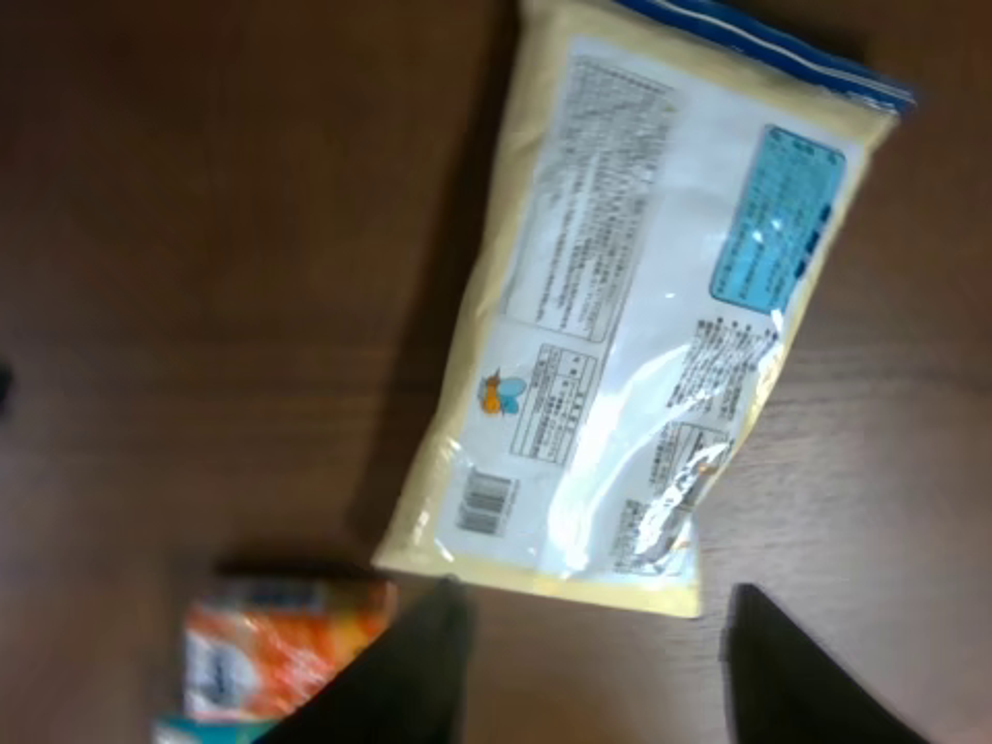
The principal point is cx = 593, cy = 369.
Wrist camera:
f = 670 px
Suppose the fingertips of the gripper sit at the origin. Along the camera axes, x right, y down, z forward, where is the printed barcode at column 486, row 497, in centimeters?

(-3.9, 1.1, 15.0)

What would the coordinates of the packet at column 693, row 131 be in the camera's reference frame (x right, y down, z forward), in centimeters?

(3.2, -7.7, 21.6)

